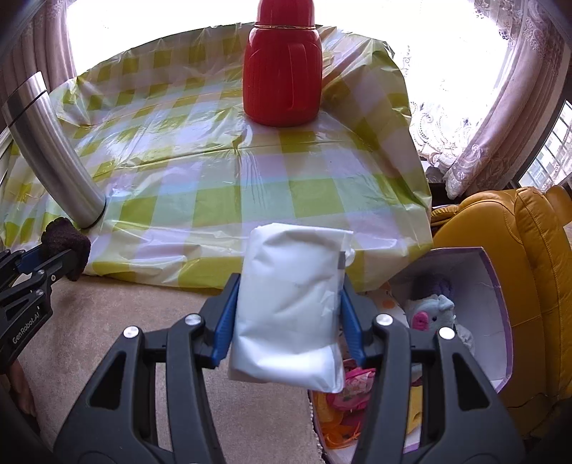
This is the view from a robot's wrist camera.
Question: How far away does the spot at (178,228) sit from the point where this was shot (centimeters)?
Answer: 22 centimeters

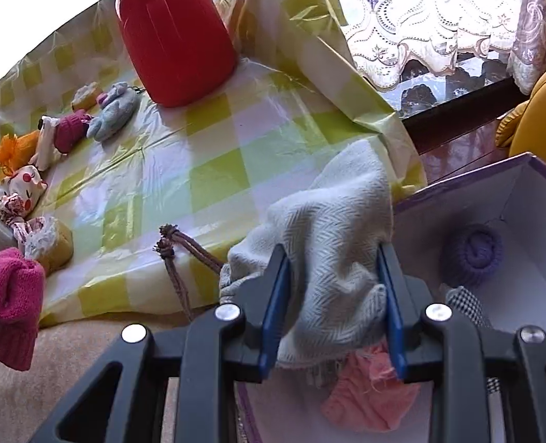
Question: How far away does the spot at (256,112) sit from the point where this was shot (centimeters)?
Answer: 32 centimeters

